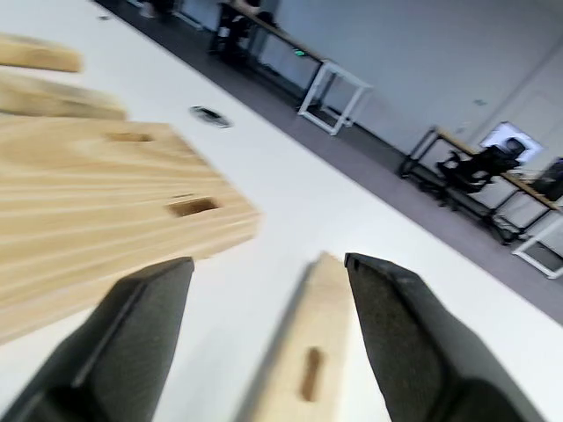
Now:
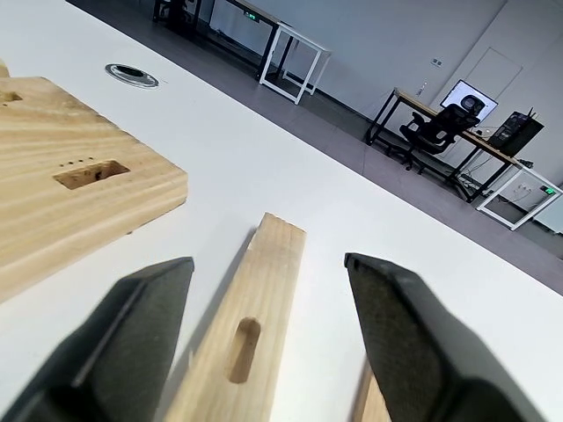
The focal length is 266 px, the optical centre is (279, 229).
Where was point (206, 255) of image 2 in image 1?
[274, 285]
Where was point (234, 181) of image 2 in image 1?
[292, 218]
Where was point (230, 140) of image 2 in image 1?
[287, 178]
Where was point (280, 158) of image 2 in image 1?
[329, 197]
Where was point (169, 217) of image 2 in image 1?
[244, 249]
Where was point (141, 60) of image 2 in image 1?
[215, 103]
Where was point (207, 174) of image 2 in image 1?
[270, 210]
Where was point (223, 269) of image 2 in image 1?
[288, 300]
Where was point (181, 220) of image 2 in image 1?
[253, 252]
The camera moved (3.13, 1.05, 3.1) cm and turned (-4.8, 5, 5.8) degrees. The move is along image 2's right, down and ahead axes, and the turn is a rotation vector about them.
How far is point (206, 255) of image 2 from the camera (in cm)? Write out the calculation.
Same point in image 1: (274, 285)
Lens distortion: small
Corrected for the turn = (274, 285) rotated by (4.8, -5, -5.8) degrees = (255, 264)
Shift in x = 255 - 206 = 49 px
Pixels from centre = 255 - 279 = -24 px
Depth = (focal length * move right - pixels from centre * move ahead) / shift = (266 * 3.13 - (-24) * 3.1) / 49 = (832.58 - (-74.4)) / 49 = 906.98 / 49 = 18.5 cm
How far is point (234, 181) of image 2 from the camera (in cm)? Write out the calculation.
Same point in image 1: (292, 218)
Lens distortion: small
Corrected for the turn = (292, 218) rotated by (4.8, -5, -5.8) degrees = (266, 195)
Shift in x = 266 - 234 = 32 px
Pixels from centre = 266 - 279 = -13 px
Depth = (focal length * move right - pixels from centre * move ahead) / shift = (266 * 3.13 - (-13) * 3.1) / 32 = (832.58 - (-40.3)) / 32 = 872.88 / 32 = 27.3 cm
